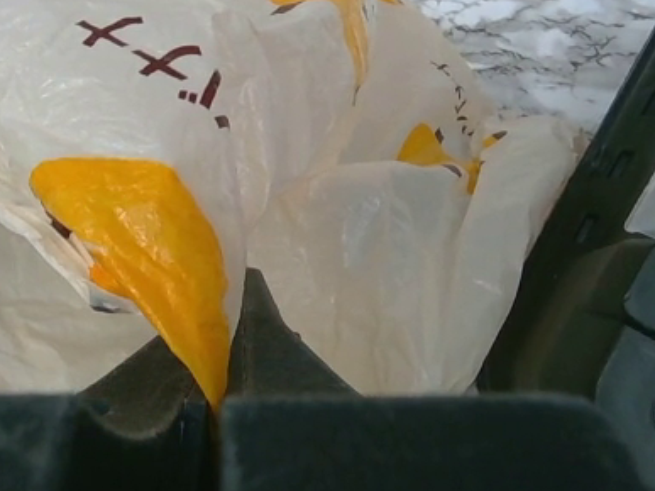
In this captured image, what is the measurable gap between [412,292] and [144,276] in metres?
0.144

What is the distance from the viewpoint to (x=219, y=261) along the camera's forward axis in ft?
0.308

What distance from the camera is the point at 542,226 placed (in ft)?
0.803

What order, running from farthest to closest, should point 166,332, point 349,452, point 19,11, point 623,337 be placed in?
point 623,337 > point 19,11 > point 166,332 > point 349,452

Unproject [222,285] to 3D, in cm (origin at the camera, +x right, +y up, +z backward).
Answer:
(-1.5, -0.6, -9.4)

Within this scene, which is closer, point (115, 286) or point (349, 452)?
point (349, 452)

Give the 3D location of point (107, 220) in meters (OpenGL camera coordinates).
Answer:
(-0.030, 0.003, -0.088)

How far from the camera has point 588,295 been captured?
6.37 inches

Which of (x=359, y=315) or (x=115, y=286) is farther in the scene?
(x=359, y=315)

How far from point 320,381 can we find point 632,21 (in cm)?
34.1

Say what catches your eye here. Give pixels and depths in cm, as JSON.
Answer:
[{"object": "plastic bag", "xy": [105, 75], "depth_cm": 9.8}]

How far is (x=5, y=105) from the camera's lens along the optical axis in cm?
10.2

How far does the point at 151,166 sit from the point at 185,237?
0.036 ft

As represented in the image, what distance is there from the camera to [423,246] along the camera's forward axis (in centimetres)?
22.5

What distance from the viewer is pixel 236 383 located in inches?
3.38

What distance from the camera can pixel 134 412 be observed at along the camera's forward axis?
0.244 feet

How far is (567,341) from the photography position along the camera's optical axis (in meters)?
0.162
